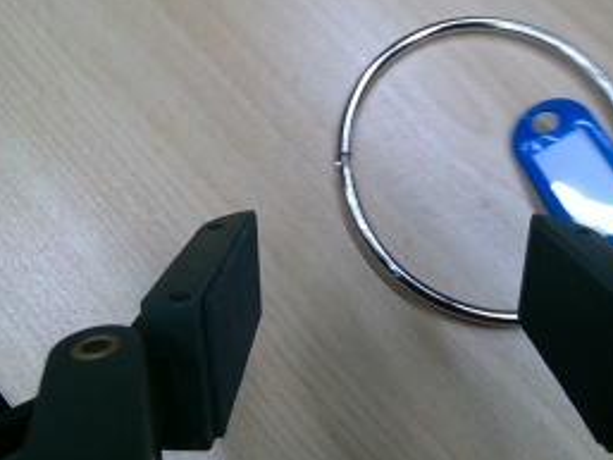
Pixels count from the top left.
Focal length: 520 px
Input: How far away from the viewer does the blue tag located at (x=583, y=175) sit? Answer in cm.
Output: 12.6 cm.
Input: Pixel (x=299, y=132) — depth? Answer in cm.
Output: I'd say 14.1 cm.
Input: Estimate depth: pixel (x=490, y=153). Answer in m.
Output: About 0.139 m.
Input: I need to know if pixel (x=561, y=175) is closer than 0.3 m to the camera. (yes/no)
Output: Yes
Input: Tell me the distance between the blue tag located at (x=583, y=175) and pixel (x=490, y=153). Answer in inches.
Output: Around 1.0 in.
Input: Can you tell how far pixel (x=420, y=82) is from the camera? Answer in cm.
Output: Pixel (x=420, y=82) sits about 14.5 cm away.
